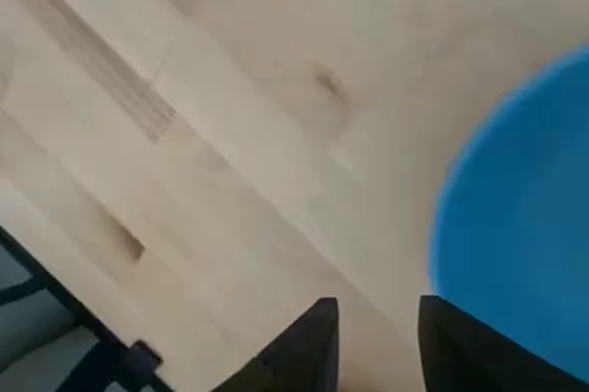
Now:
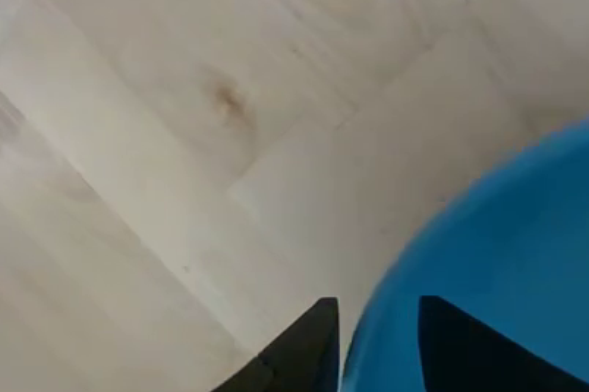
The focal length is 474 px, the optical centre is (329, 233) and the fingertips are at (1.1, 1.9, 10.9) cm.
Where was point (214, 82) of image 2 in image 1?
[316, 71]
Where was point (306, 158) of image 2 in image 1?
[386, 118]
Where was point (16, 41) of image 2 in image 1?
[174, 59]
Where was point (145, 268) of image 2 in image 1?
[266, 217]
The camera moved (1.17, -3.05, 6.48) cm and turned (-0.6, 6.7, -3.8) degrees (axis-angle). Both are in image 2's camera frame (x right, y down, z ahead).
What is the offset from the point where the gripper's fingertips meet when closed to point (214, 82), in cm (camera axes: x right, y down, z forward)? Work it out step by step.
Match in image 1: (316, 71)
Lens distortion: small
Corrected for the turn = (316, 71) rotated by (0.6, -6.7, 3.8) degrees = (271, 62)
Parallax in x = 271 - 214 = 57 px
Pixels from centre = 271 - 329 = -58 px
Depth = (focal length * move right - pixels from centre * move ahead) / parallax = (474 * 1.17 - (-58) * 6.48) / 57 = (554.58 - (-375.84)) / 57 = 930.42 / 57 = 16.3 cm
Right of the camera = (x - centre x) * depth / focal length = (214 - 329) * 16.3 / 474 = -4.0 cm
Down from the camera = (y - centre y) * depth / focal length = (82 - 233) * 16.3 / 474 = -5.2 cm
Offset = (right, down, depth) - fingertips = (-4.0, -5.2, 16.3) - (1.1, 1.9, 10.9) = (-5.1, -7.1, 5.4) cm
Between the fingers? no
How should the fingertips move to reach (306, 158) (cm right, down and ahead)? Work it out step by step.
Match in image 1: (386, 118)
Lens distortion: small
Corrected for the turn = (386, 118) rotated by (0.6, -6.7, 3.8) degrees = (338, 116)
Parallax in y = 116 - 158 = -42 px
Pixels from centre = 116 - 233 = -117 px
Depth = (focal length * move down - pixels from centre * move ahead) / parallax = (474 * (-3.05) - (-117) * 6.48) / (-42) = (-1445.7 - (-758.16)) / (-42) = -687.54 / (-42) = 16.4 cm
Right of the camera = (x - centre x) * depth / focal length = (306 - 329) * 16.4 / 474 = -0.8 cm
Down from the camera = (y - centre y) * depth / focal length = (158 - 233) * 16.4 / 474 = -2.6 cm
Offset = (right, down, depth) - fingertips = (-0.8, -2.6, 16.4) - (1.1, 1.9, 10.9) = (-1.9, -4.5, 5.5) cm
Between the fingers? no
